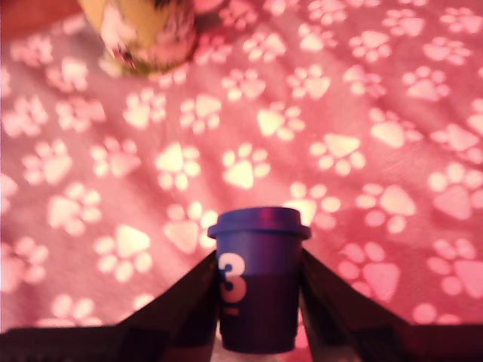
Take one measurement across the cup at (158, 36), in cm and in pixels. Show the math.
Physical size ≈ 6.7 cm
Edges: (99, 36), (195, 36)
Size in the image = 195 − 99 = 96 px
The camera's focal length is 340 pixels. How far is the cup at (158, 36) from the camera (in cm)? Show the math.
Depth = focal length × physical size / size in the image = 340 × 6.7 / 96 = 23.7 cm
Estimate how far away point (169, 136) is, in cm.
23.3
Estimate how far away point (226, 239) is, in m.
0.105
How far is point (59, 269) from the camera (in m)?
0.193
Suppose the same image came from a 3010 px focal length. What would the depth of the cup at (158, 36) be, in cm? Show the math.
Depth = focal length × physical size / size in the image = 3010 × 6.7 / 96 = 210.1 cm
